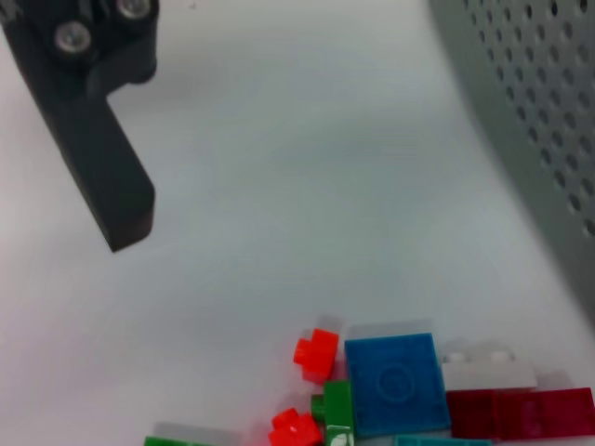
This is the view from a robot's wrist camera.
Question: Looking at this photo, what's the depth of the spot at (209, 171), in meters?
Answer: The depth is 0.248 m.

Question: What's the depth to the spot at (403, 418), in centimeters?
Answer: Roughly 19.2 cm.

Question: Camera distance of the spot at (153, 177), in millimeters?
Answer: That's 246 mm.

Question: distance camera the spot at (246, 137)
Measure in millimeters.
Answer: It's roughly 256 mm from the lens.

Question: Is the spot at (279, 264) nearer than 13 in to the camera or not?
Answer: Yes.

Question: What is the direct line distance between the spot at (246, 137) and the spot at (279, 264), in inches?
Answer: Close to 2.6 in.

